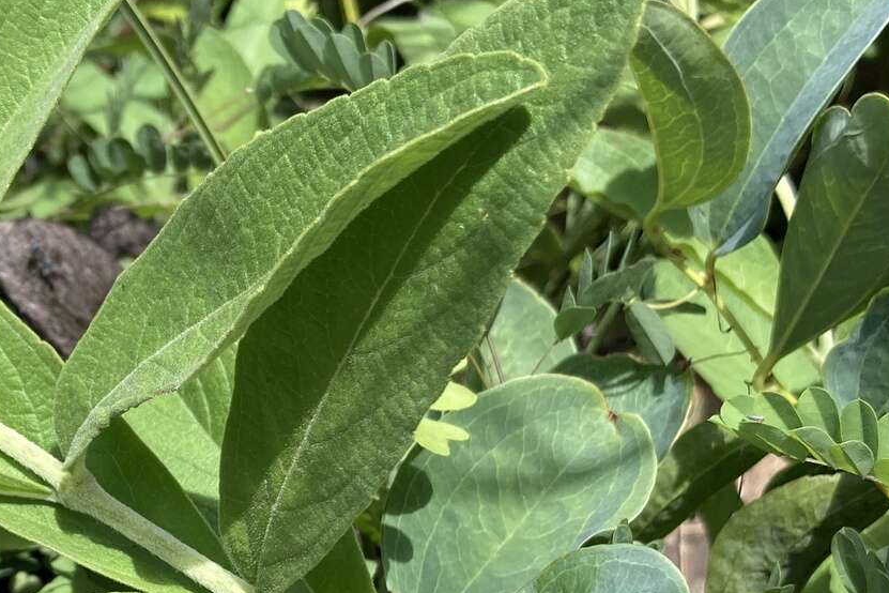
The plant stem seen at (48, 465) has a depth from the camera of 16.3 inches.
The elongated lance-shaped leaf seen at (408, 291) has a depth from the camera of 14.6 inches.
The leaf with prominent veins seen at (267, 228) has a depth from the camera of 14.8 inches.
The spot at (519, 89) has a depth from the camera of 13.7 inches.
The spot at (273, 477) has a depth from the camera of 15.3 inches.
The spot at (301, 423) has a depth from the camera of 15.1 inches.
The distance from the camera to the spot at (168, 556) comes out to 16.1 inches.
